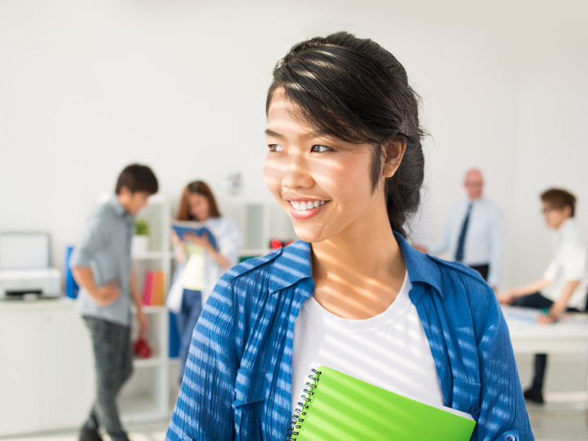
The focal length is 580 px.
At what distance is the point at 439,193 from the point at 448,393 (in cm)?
497

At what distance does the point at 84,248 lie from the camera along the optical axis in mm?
3167

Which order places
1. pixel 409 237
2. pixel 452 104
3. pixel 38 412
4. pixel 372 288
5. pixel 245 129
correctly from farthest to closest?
pixel 452 104 > pixel 245 129 > pixel 38 412 > pixel 409 237 > pixel 372 288

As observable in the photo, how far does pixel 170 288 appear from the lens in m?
4.45

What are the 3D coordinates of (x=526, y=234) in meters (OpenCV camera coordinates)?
(2.41, 0.15, 6.06)

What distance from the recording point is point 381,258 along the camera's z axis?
1038mm

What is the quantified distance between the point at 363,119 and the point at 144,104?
3.98 m

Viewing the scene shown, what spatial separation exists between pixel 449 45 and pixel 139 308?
13.2 feet

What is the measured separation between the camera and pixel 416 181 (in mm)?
1112

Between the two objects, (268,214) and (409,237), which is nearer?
(409,237)

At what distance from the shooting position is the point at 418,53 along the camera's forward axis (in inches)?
224

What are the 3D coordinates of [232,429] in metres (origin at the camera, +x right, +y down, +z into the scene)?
(-0.10, 0.33, 0.91)

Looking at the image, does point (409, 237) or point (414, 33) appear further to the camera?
point (414, 33)

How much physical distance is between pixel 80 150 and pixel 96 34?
893mm

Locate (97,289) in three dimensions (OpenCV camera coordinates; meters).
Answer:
(-1.10, 0.38, 3.21)

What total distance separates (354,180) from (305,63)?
0.19m

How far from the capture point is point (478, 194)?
526cm

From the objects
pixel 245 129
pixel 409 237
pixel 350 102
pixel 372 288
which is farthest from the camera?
pixel 245 129

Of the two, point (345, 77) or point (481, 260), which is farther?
point (481, 260)

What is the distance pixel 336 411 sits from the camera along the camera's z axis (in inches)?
34.5

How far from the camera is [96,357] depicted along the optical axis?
129 inches

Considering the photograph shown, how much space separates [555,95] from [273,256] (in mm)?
5861

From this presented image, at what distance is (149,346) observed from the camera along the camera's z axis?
4428mm
